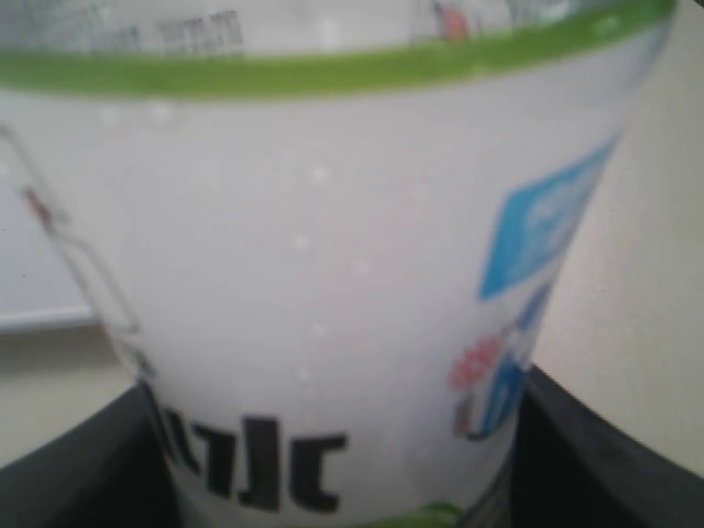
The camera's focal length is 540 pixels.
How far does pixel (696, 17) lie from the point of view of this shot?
49.9 centimeters from the camera.
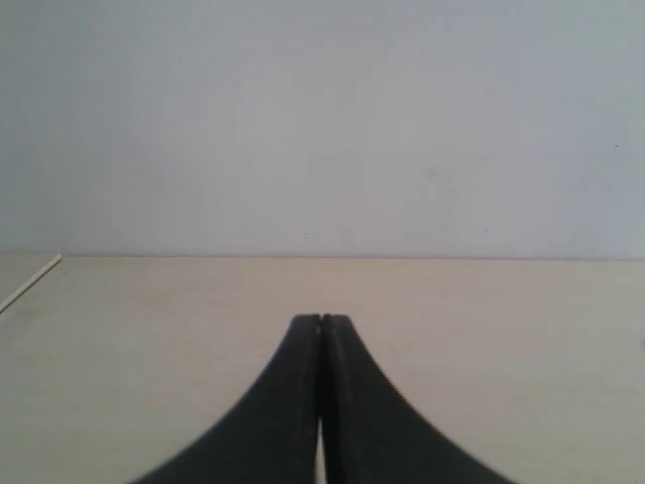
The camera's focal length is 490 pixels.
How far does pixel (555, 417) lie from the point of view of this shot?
40.7 centimeters from the camera.
